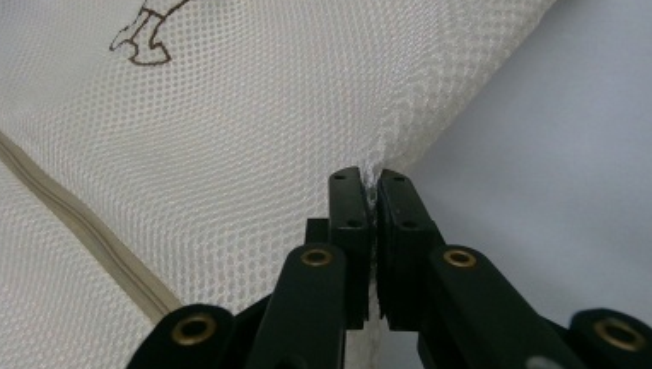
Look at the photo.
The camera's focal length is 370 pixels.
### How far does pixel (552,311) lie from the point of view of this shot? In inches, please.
Somewhere near 4.6 inches.

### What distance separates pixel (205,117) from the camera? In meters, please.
0.185 meters from the camera.

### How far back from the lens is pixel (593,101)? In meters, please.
The depth is 0.147 meters.

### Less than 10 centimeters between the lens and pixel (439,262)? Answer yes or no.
yes

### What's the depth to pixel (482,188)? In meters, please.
Pixel (482,188) sits about 0.142 meters away.

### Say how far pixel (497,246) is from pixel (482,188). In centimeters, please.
I'd say 2.3 centimeters.

